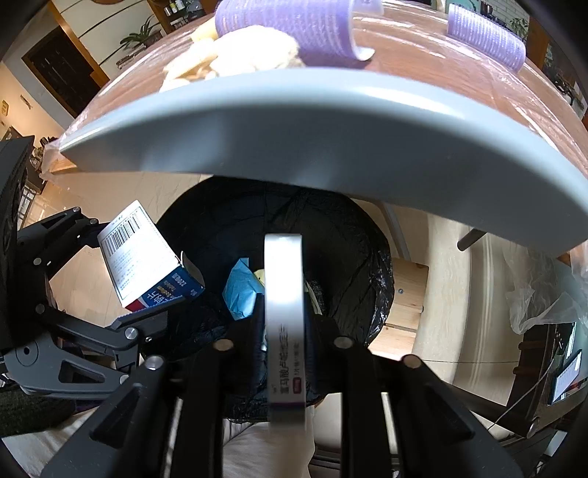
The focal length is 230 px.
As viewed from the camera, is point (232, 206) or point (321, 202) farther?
point (232, 206)

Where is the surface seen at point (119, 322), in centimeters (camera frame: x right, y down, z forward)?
(-8.8, 4.0, 9.4)

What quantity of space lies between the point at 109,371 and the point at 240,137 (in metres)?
0.112

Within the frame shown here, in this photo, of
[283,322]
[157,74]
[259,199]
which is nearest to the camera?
[283,322]

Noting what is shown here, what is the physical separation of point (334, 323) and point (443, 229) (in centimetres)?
96.4

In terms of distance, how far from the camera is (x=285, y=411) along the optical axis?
75 millimetres

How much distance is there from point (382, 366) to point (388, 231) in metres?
0.766

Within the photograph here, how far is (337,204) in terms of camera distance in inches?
7.30

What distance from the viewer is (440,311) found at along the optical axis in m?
0.690

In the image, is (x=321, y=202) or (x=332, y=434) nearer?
(x=321, y=202)

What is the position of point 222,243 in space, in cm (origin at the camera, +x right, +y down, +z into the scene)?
(-7.8, -0.5, 28.1)

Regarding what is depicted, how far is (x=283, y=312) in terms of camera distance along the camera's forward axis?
0.285 feet

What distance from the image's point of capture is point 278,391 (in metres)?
0.079

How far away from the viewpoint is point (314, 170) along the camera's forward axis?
0.060 m

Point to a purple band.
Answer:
(288,27)

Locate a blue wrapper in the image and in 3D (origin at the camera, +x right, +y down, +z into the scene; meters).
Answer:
(240, 290), at (-0.053, 0.052, 0.273)

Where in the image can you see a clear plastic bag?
(540, 294)

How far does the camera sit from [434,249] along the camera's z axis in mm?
772

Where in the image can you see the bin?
(331, 234)

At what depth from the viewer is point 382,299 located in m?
0.146

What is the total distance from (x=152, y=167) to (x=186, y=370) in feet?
0.293
